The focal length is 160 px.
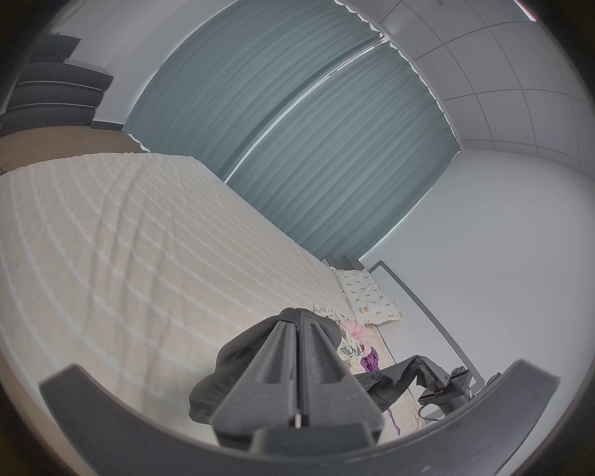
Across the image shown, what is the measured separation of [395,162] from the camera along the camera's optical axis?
1.539 m

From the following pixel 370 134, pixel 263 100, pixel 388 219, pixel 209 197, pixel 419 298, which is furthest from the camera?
pixel 388 219

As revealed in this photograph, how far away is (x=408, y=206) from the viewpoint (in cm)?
175.5

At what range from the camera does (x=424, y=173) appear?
159.7 cm

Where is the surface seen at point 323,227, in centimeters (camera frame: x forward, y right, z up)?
(179.4, 30.1, 11.2)

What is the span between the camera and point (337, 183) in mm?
1603

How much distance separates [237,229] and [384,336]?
53.40 inches

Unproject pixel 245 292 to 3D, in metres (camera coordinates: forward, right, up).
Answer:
(0.520, -0.174, -0.186)

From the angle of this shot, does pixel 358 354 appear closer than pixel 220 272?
No

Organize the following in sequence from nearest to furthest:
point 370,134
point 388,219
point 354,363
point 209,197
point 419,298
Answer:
1. point 354,363
2. point 209,197
3. point 419,298
4. point 370,134
5. point 388,219

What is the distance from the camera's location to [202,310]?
0.346 meters

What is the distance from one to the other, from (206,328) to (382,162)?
1.969 metres

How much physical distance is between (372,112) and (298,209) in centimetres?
132.1

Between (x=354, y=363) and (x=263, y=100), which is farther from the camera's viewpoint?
(x=263, y=100)

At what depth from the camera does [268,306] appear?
1.800 feet

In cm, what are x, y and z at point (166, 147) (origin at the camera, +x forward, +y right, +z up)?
(127.8, -139.4, 95.9)

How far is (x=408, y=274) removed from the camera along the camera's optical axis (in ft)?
4.265

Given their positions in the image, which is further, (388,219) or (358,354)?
(388,219)

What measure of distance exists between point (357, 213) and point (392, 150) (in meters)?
0.822

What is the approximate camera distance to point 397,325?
42.02 inches

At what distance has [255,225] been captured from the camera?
3.353 feet

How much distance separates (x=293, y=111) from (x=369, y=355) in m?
1.956

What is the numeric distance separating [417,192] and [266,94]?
6.659 ft
